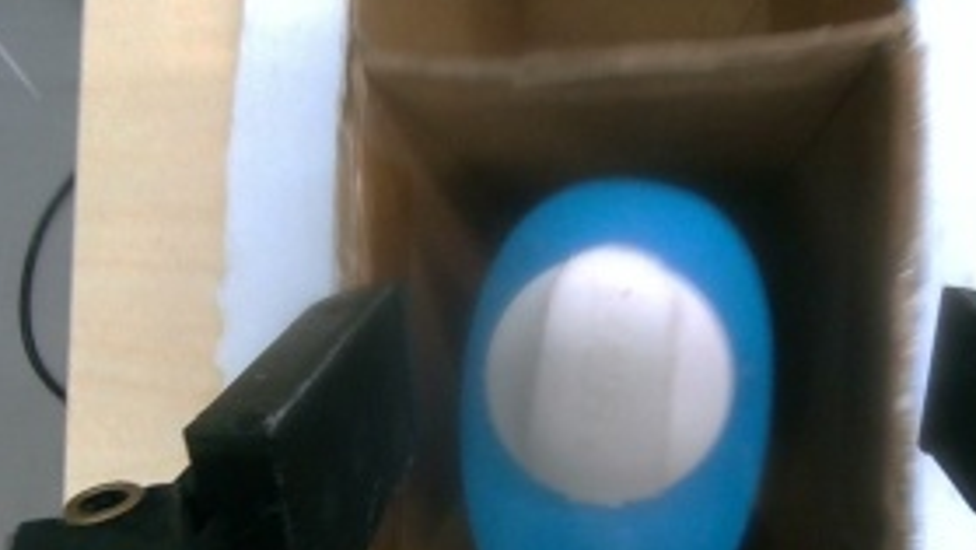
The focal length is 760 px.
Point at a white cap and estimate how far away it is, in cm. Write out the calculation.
Pixel: (606, 355)
Edge pixels: (531, 474), (686, 280)
Apparent size = sqrt((686 - 531)^2 + (474 - 280)^2) = 248 px
True size: about 3.2 cm
Distance from the camera = focal length * true size / apparent size = 760 * 3.2 / 248 = 9.8 cm
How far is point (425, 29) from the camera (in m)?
0.172
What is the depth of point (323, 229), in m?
0.307
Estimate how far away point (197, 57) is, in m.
0.321
